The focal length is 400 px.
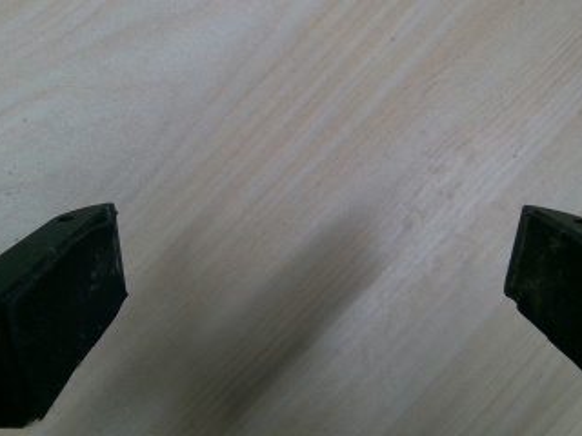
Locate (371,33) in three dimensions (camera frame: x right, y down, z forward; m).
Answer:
(0.028, -0.064, 0.136)

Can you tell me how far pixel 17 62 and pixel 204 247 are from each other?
0.252 ft

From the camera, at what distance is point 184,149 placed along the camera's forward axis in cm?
12.2

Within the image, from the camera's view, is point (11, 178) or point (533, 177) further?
point (533, 177)

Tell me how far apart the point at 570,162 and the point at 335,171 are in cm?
9.3

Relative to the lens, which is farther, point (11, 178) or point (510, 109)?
point (510, 109)

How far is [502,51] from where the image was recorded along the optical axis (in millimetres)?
146

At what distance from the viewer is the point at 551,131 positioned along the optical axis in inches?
5.85

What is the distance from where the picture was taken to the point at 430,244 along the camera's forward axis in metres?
0.137

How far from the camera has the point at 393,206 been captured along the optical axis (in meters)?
0.135

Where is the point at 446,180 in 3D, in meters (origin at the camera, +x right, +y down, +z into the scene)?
(0.055, -0.013, 0.139)

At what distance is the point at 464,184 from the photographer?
0.462 ft

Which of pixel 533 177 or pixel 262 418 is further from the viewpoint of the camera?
pixel 533 177

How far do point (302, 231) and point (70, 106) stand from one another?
0.080 m

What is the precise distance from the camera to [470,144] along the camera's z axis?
142 mm

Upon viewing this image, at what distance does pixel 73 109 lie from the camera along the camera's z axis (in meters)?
0.116

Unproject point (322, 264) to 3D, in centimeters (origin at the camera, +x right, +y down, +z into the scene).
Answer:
(1.0, 1.5, 13.0)

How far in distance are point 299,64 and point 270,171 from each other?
0.122 feet

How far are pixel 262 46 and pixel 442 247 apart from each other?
3.60 inches

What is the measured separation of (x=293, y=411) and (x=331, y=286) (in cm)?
4.2

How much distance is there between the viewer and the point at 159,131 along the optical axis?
121 mm
